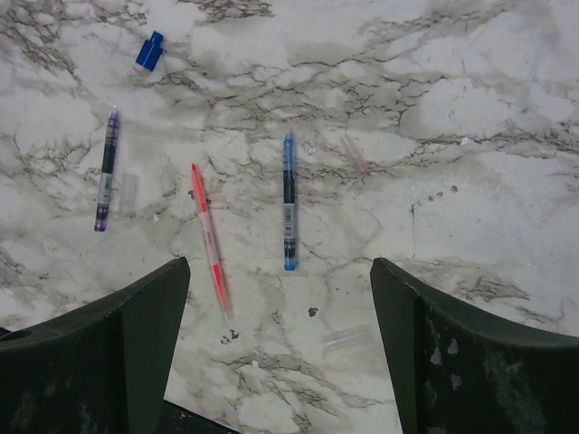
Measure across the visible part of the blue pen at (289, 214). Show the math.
True span ≈ 11.7 cm
Edge pixels: (288, 132), (290, 269)
Span in the image = √((290 - 288)² + (269 - 132)²) = 137 px
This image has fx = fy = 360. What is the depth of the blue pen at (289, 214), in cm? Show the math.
Distance = focal length · true span / span in the image = 360 · 11.7 / 137 = 30.7 cm
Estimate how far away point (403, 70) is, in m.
0.279
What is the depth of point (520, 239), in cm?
26.9
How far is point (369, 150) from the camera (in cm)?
28.9
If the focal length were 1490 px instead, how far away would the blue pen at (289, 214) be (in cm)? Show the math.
Distance = focal length · true span / span in the image = 1490 · 11.7 / 137 = 127.2 cm
